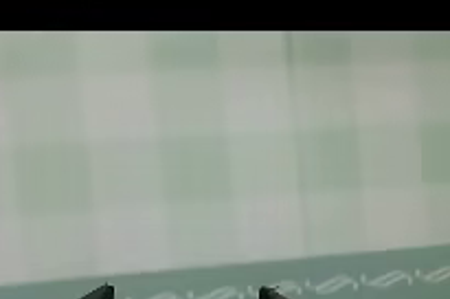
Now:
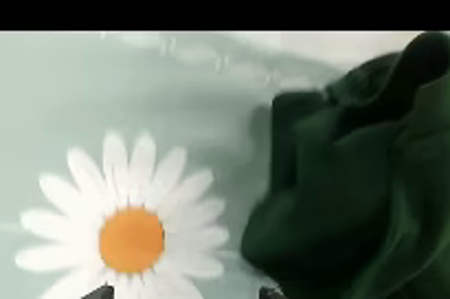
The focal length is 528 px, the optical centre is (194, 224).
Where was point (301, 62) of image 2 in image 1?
[343, 267]
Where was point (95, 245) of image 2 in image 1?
out of view
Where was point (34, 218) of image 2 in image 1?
out of view
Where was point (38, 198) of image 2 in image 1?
out of view
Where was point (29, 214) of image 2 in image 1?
out of view
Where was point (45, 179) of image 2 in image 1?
out of view
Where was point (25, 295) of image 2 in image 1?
out of view
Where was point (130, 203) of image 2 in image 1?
out of view
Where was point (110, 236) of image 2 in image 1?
out of view
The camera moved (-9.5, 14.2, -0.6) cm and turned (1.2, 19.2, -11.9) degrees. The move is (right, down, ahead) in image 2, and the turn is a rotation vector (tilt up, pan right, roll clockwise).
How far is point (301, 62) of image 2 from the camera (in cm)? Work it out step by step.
In image 1: (343, 267)
Lens distortion: small
Corrected for the turn = (343, 267) rotated by (-1.2, -19.2, 11.9) degrees = (151, 287)
Shift in y = 287 - 62 = 225 px
Pixels from centre = 287 - 224 = 63 px
Depth = (focal length · move down - pixels from centre · move ahead) / shift = (528 · 14.2 - 63 · (-0.6)) / 225 = (7497.6 - (-37.8)) / 225 = 7535.4 / 225 = 33.5 cm
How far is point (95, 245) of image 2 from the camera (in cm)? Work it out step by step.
In image 1: out of view, so can't triangulate
Depth by eye ≈ 27.5 cm
